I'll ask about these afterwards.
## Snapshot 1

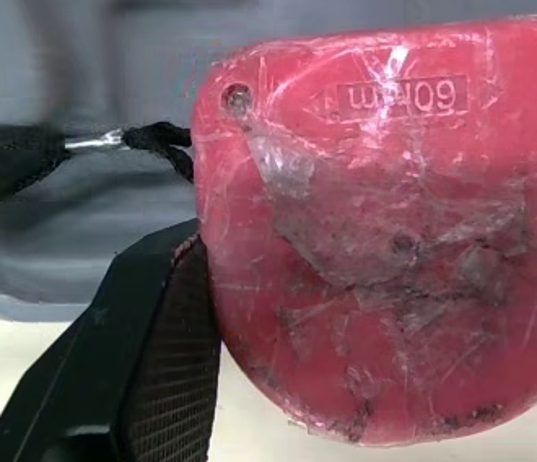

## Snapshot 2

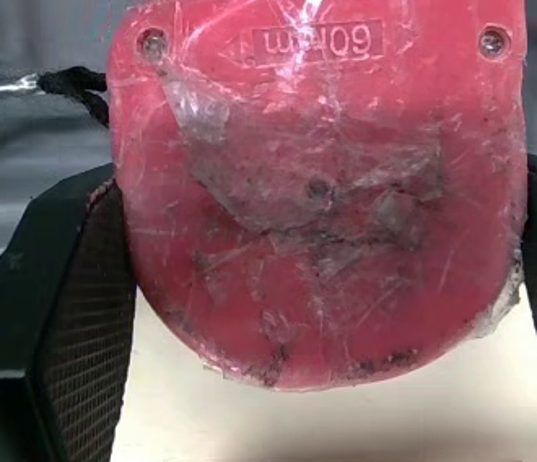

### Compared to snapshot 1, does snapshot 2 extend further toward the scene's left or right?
Right

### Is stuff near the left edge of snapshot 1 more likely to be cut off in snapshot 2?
Yes

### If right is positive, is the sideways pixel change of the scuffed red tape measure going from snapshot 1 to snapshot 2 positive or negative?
Negative

